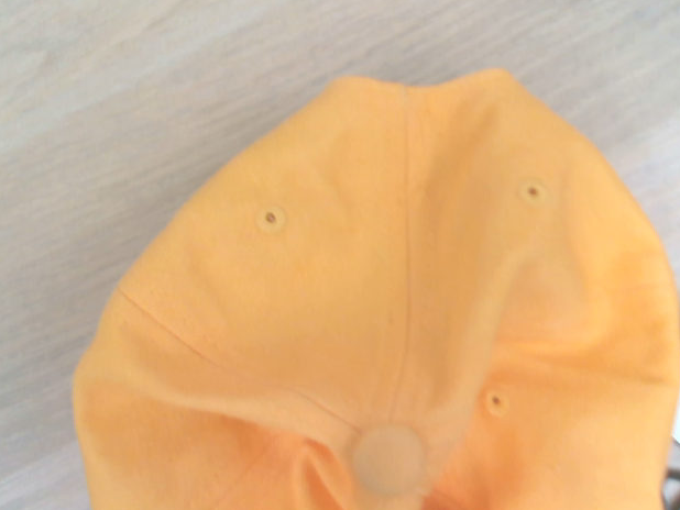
### In the actual world, point (188, 77) is how far from point (133, 174)?
~0.039 m

### Report the depth value at point (76, 66).
~0.232 m

### Report the depth value at point (20, 139).
~0.234 m

### How far from the camera would you say point (146, 195) is?
~0.234 m

### Distance between point (336, 31) and point (146, 195) please
~0.087 m

### Give me the range from the camera to point (336, 31).
~0.228 m

### I need to know if point (188, 77) is closer than 0.1 m to the camera.
no

